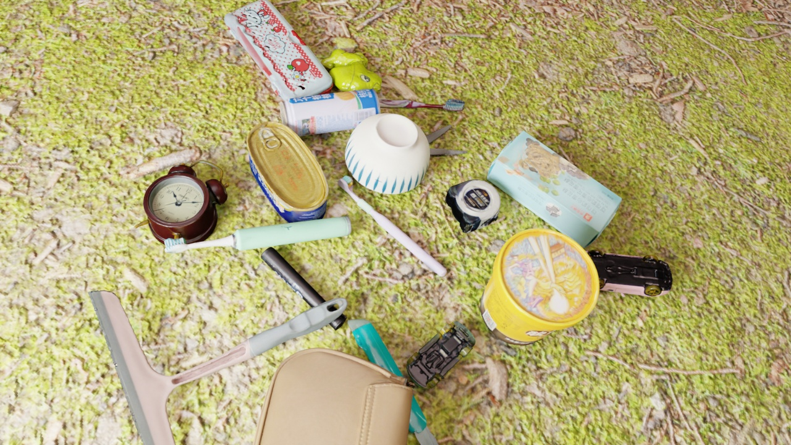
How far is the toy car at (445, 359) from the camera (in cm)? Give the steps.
Edge pixels: (410, 382), (469, 329)
Actual size ≈ 9.2 cm
Size in pixels = sqrt((469 - 410)^2 + (382 - 329)^2) = 79 px
Focal length ≈ 570 px
Depth = focal length * actual size / size in pixels = 570 * 9.2 / 79 = 66.4 cm
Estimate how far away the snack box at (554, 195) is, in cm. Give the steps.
Edge pixels: (500, 151), (606, 226)
Actual size ≈ 18.3 cm
Size in pixels = sqrt((606 - 500)^2 + (226 - 151)^2) = 130 px
Depth = focal length * actual size / size in pixels = 570 * 18.3 / 130 = 80.2 cm
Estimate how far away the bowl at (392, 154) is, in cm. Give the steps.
Edge pixels: (344, 154), (430, 154)
Actual size ≈ 11.5 cm
Size in pixels = 430 - 344 = 86 px
Depth = focal length * actual size / size in pixels = 570 * 11.5 / 86 = 76.2 cm
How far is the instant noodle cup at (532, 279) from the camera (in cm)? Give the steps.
Edge pixels: (483, 291), (600, 291)
Actual size ≈ 13.8 cm
Size in pixels = 600 - 483 = 117 px
Depth = focal length * actual size / size in pixels = 570 * 13.8 / 117 = 67.2 cm
